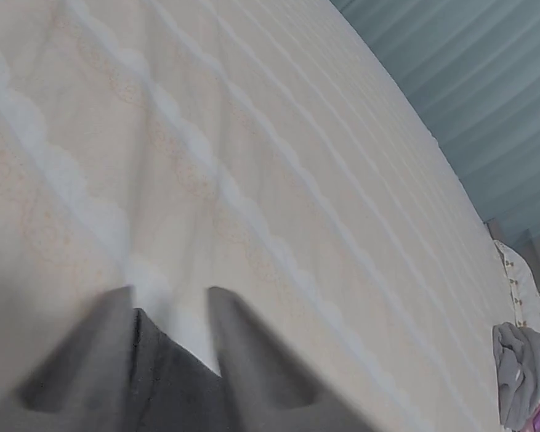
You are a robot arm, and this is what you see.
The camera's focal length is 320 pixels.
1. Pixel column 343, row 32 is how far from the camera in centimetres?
77.9cm
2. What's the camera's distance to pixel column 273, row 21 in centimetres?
37.9cm
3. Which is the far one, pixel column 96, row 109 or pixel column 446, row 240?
pixel column 446, row 240
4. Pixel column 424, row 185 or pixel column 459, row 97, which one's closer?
pixel column 424, row 185
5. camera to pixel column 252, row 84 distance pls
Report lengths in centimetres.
25.0cm
